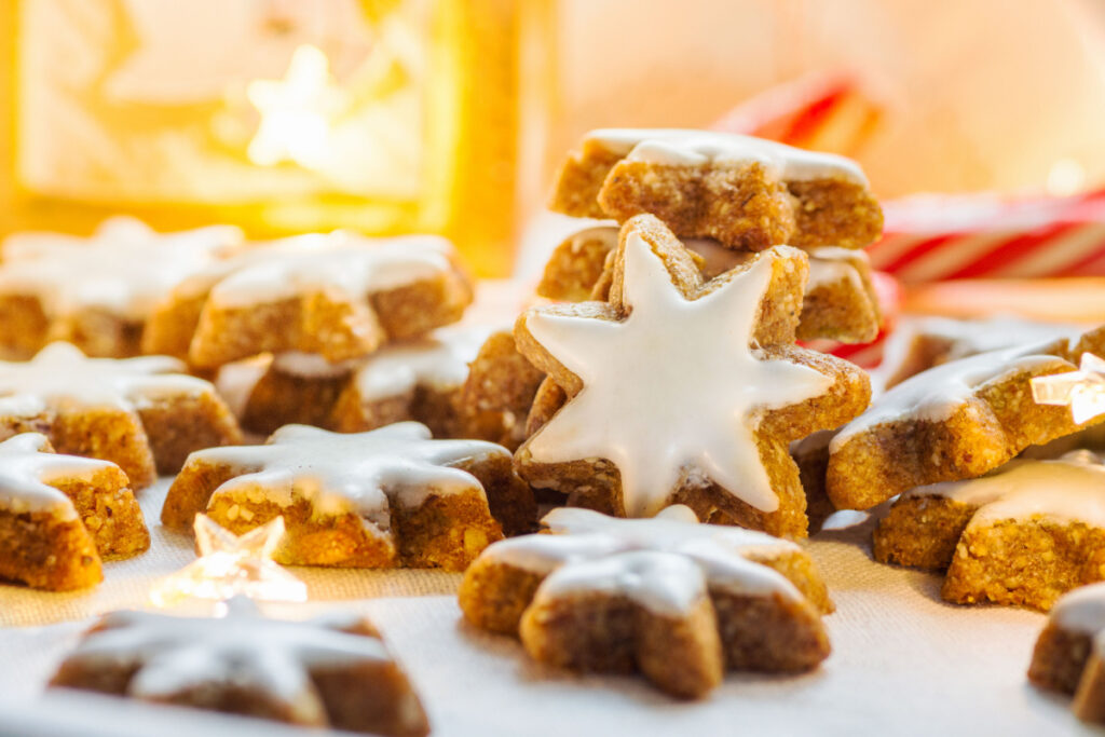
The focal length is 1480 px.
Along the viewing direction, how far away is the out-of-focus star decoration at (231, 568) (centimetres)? Around 21.5 centimetres.
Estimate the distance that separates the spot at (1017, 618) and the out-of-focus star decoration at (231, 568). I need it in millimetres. Around 116 millimetres.
